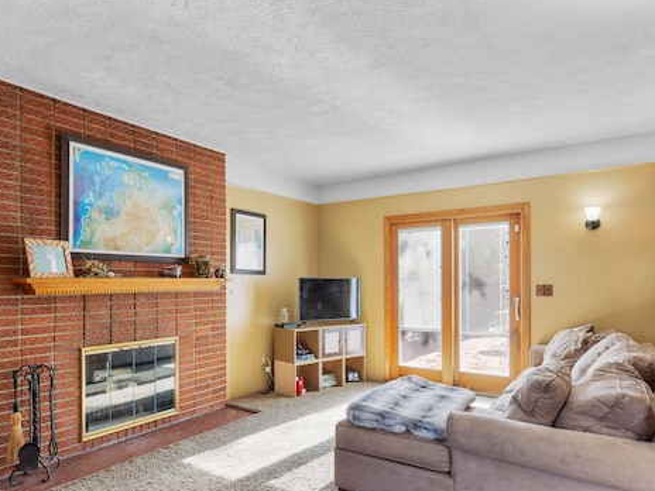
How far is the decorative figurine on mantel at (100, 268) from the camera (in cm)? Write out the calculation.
Edge pixels: (80, 272), (121, 274)
Physical size ≈ 28.6 cm
Size in the image = √((121 − 80)² + (274 − 272)²) = 41 px
Focal length ≈ 460 px
Distance = focal length × physical size / size in the image = 460 × 28.6 / 41 = 320.9 cm
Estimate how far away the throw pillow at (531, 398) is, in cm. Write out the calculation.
Edge pixels: (496, 398), (568, 398)
Physical size ≈ 32.9 cm
Size in the image = 568 − 496 = 72 px
Distance = focal length × physical size / size in the image = 460 × 32.9 / 72 = 210.2 cm
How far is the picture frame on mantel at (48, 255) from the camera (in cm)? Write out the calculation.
Edge pixels: (25, 257), (71, 257)
Physical size ≈ 29.5 cm
Size in the image = 71 − 25 = 46 px
Distance = focal length × physical size / size in the image = 460 × 29.5 / 46 = 295.0 cm
